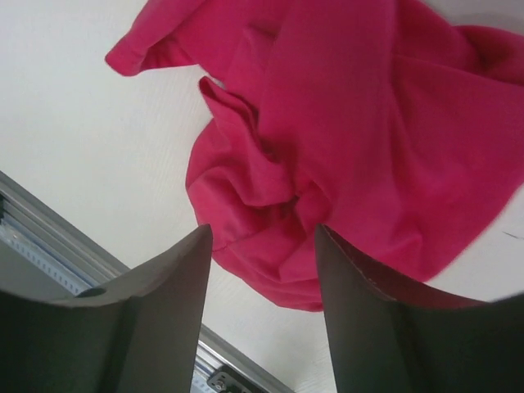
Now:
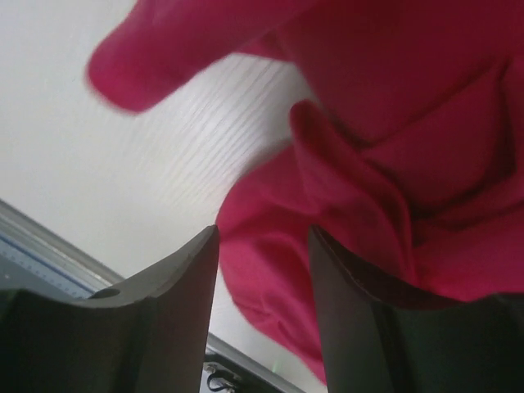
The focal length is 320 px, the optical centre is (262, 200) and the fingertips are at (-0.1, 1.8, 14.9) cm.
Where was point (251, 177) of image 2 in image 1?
[200, 136]
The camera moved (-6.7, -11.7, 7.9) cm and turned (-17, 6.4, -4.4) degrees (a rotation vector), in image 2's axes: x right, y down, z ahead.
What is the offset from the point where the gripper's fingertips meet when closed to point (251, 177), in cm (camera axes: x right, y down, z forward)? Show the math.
Match in image 1: (200, 136)
Lens distortion: small
Corrected for the turn = (200, 136) rotated by (17, -6.4, 4.4) degrees = (162, 17)
Disparity in y = 17 - 177 = -160 px
Pixels from centre = 17 - 200 = -183 px
Depth = (focal length × move down - pixels from centre × move ahead) / disparity = (320 × (-11.7) - (-183) × 7.9) / (-160) = (-3744 - (-1445.7)) / (-160) = -2298.3 / (-160) = 14.4 cm
Right of the camera = (x - centre x) × depth / focal length = (251 - 262) × 14.4 / 320 = -0.5 cm
Down from the camera = (y - centre y) × depth / focal length = (177 - 200) × 14.4 / 320 = -1.0 cm
From the fingertips = (right, down, depth) - fingertips = (-0.5, -1.0, 14.4) - (-0.1, 1.8, 14.9) = (-0.4, -2.8, -0.5) cm
Between the fingers? no
